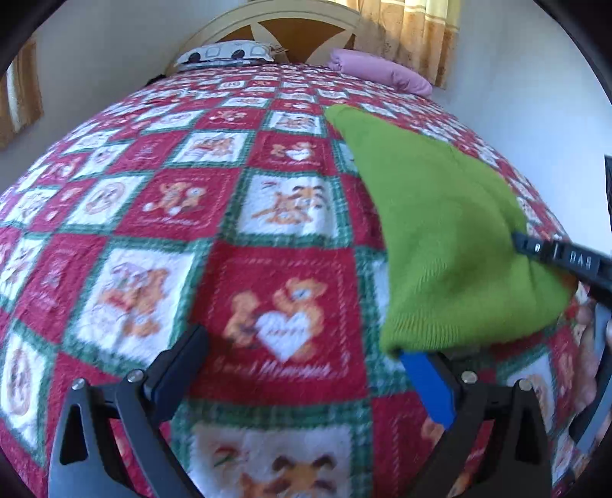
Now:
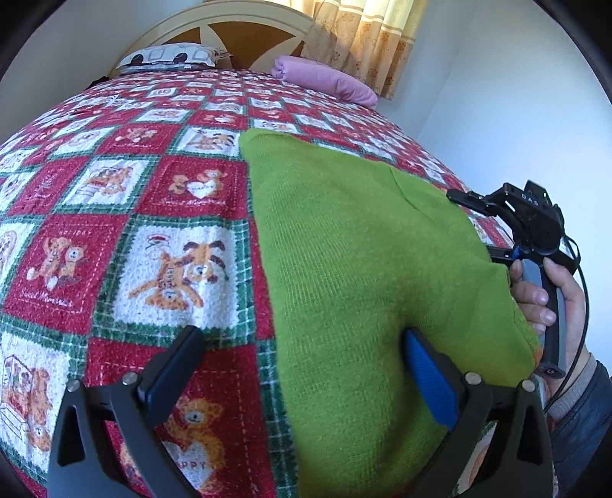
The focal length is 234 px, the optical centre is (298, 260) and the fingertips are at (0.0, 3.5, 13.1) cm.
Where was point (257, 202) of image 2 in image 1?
[361, 152]
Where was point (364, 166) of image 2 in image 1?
[429, 142]
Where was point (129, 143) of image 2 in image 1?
[224, 121]
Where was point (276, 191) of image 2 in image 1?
[375, 144]
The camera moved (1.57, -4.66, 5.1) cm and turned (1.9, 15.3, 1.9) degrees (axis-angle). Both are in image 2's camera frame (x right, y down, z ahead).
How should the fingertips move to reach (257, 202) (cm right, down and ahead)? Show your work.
In image 1: (361, 152)
Lens distortion: too large to triangulate
Depth: about 15.1 cm
Right of the camera: about -2.7 cm
Down from the camera: about -3.9 cm
Offset = (right, down, depth) - fingertips = (-2.7, -3.9, 15.1) - (0.0, 3.5, 13.1) = (-2.7, -7.4, 2.0) cm
Between the fingers? no
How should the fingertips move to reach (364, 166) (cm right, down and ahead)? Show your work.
In image 1: (429, 142)
Lens distortion: too large to triangulate
Depth: about 22.3 cm
Right of the camera: about 6.8 cm
Down from the camera: about -9.8 cm
Offset = (right, down, depth) - fingertips = (6.8, -9.8, 22.3) - (0.0, 3.5, 13.1) = (6.8, -13.3, 9.2) cm
Between the fingers? no
